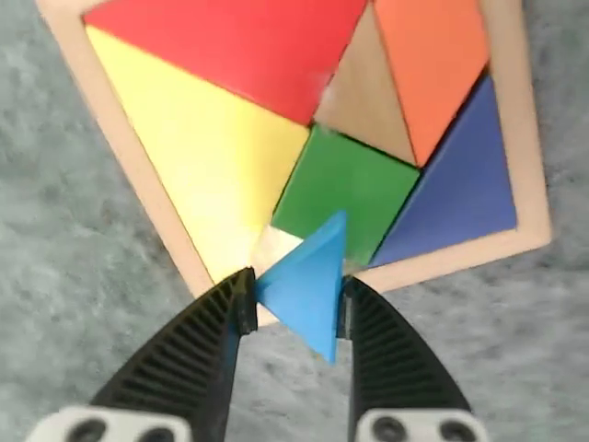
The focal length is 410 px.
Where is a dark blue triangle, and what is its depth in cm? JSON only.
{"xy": [460, 189], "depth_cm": 13.5}
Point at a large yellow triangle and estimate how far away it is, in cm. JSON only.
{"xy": [203, 176], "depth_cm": 13.9}
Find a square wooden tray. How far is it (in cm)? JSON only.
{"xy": [529, 138], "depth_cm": 12.8}
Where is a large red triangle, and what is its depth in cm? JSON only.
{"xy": [249, 47], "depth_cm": 12.2}
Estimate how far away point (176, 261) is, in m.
0.15
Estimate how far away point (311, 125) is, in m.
0.13
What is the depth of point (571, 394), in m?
0.17
